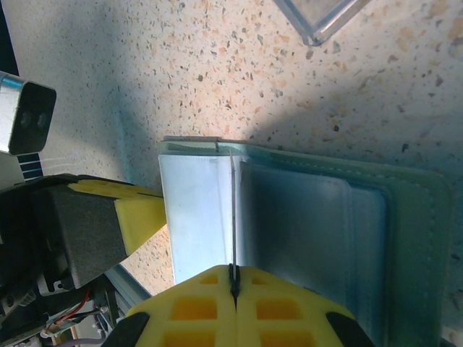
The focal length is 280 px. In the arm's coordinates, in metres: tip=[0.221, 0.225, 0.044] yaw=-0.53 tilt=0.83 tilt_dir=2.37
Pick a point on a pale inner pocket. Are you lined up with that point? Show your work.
Pale inner pocket: at (196, 210)
Where the gripper would land if it went straight down: (292, 247)
Offset right in the image ≈ -0.061 m
Offset up in the image ≈ -0.001 m
Image right, in the arm's axes = (cos(yaw), sin(yaw)) = (cos(-0.53), sin(-0.53)) = (0.863, -0.506)
Image up, in the arm's axes = (-sin(yaw), cos(yaw)) = (0.506, 0.863)
Move = offset right × image right + offset up × image up = -0.061 × (0.863, -0.506) + (-0.001) × (0.506, 0.863) = (-0.053, 0.030) m
Goal = tip + move = (0.221, 0.225) + (-0.053, 0.030) = (0.168, 0.255) m
Distance to move = √((-0.053)² + 0.030²) = 0.061 m
Lined up (within 0.02 m)? 0.061 ≥ 0.02, so no
